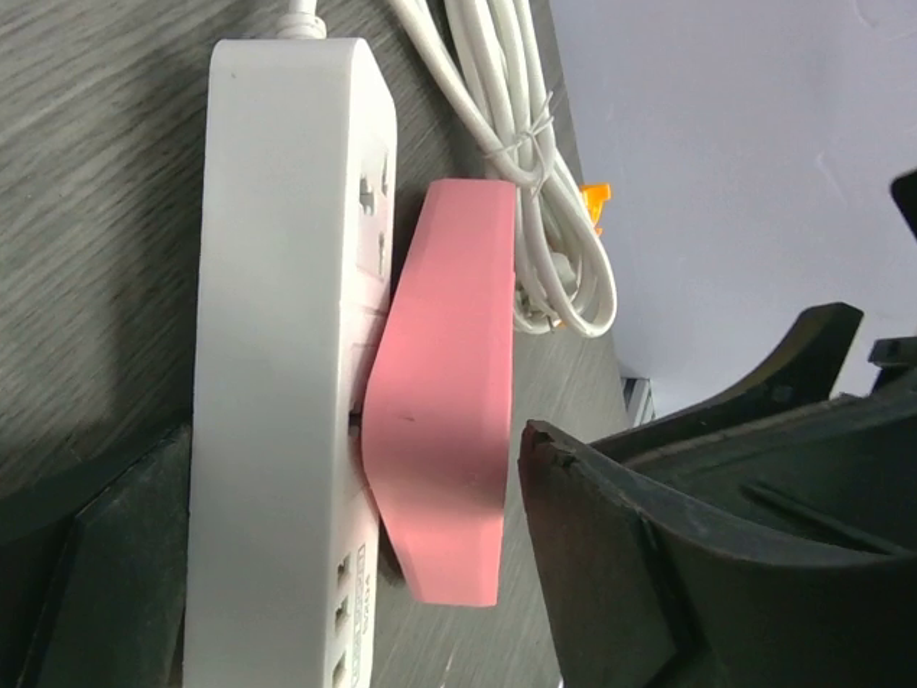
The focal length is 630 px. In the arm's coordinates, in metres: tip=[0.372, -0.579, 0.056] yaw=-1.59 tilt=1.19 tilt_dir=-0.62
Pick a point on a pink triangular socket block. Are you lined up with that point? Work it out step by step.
Pink triangular socket block: at (438, 398)
Going straight down, the gripper lands at: (363, 425)
Gap right in the picture ≈ 0.001 m
Gap up in the picture ≈ 0.007 m
Picture right, in the arm's axes = (cos(yaw), sin(yaw)) = (cos(-1.59), sin(-1.59)) = (-0.019, -1.000)
Picture up, in the arm's axes = (-sin(yaw), cos(yaw)) = (1.000, -0.019)
Move = gap right × picture right + gap up × picture up = 0.001 × (-0.019, -1.000) + 0.007 × (1.000, -0.019) = (0.007, -0.001) m
Goal = tip + move = (0.372, -0.579) + (0.007, -0.001) = (0.379, -0.580) m
Distance to move = √(0.007² + (-0.001)²) = 0.007 m
Lined up (within 0.02 m)? 0.007 < 0.02, so yes
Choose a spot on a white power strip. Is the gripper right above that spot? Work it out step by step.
White power strip: at (302, 126)
Going straight down, the gripper lands at: (363, 425)
Gap right in the picture ≈ -0.029 m
Gap up in the picture ≈ 0.061 m
Picture right, in the arm's axes = (cos(yaw), sin(yaw)) = (cos(-1.59), sin(-1.59)) = (-0.019, -1.000)
Picture up, in the arm's axes = (-sin(yaw), cos(yaw)) = (1.000, -0.019)
Move = gap right × picture right + gap up × picture up = -0.029 × (-0.019, -1.000) + 0.061 × (1.000, -0.019) = (0.062, 0.028) m
Goal = tip + move = (0.372, -0.579) + (0.062, 0.028) = (0.434, -0.551) m
Distance to move = √(0.062² + 0.028²) = 0.068 m
Lined up (within 0.02 m)? 0.068 ≥ 0.02, so no
